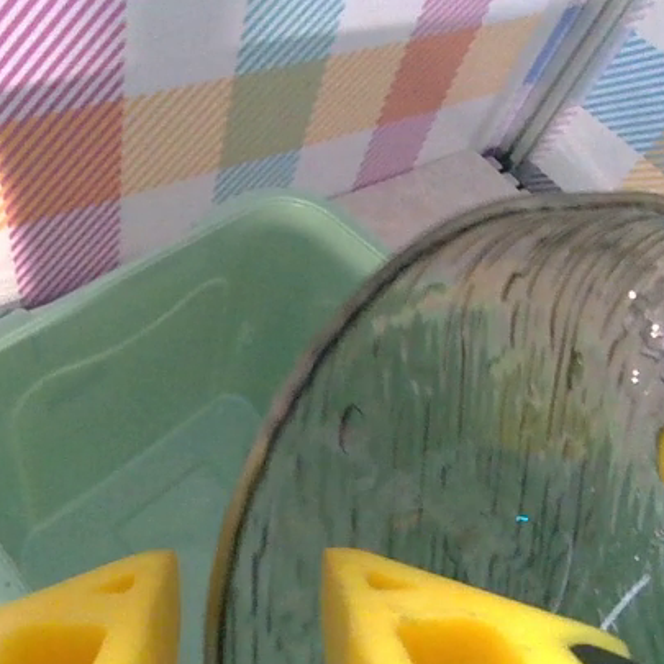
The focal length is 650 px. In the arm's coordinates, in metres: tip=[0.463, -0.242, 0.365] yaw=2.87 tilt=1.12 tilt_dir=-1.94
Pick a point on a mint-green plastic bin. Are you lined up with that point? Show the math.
Mint-green plastic bin: at (76, 440)
Spot straight below the gripper: (235, 604)
Offset right in the image ≈ -0.050 m
Offset up in the image ≈ 0.156 m
Image right, in the arm's axes = (cos(yaw), sin(yaw)) = (cos(2.87), sin(2.87)) = (-0.963, 0.268)
Image up, in the arm's axes = (-sin(yaw), cos(yaw)) = (-0.268, -0.963)
Move = offset right × image right + offset up × image up = -0.050 × (-0.963, 0.268) + 0.156 × (-0.268, -0.963) = (0.006, -0.164) m
Goal = tip + move = (0.463, -0.242) + (0.006, -0.164) = (0.469, -0.406) m
Length of the move = √(0.006² + (-0.164)²) = 0.164 m
Lined up (within 0.02 m)? 0.164 ≥ 0.02, so no
